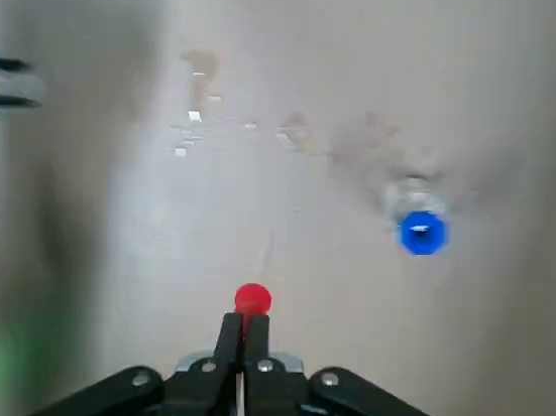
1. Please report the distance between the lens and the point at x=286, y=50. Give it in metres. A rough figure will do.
The point at x=286, y=50 sits about 0.41 metres away.
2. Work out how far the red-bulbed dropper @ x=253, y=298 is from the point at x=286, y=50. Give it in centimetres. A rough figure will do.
It's about 31 centimetres.
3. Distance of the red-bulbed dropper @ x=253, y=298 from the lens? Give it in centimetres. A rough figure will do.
The red-bulbed dropper @ x=253, y=298 sits about 17 centimetres away.
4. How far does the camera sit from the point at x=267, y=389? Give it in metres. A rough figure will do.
0.10 metres from the camera.
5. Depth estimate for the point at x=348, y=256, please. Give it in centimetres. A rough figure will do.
It's 44 centimetres away.
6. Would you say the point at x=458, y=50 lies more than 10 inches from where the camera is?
yes
